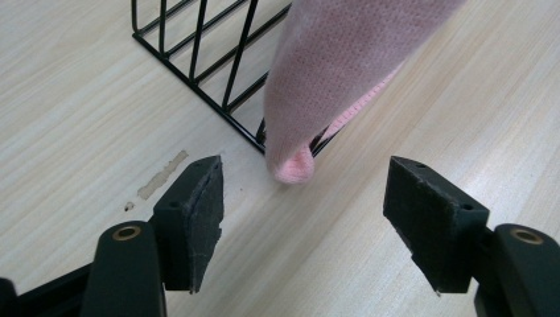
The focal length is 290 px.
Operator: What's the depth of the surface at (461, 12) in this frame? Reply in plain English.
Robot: The surface at (461, 12) has a depth from the camera of 23.6 cm.
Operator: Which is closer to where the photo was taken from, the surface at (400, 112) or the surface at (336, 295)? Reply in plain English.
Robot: Between the surface at (400, 112) and the surface at (336, 295), the one closer to the camera is the surface at (336, 295).
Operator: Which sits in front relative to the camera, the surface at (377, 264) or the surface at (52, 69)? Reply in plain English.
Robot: From the camera's viewpoint, the closer of the surface at (377, 264) and the surface at (52, 69) is the surface at (377, 264).
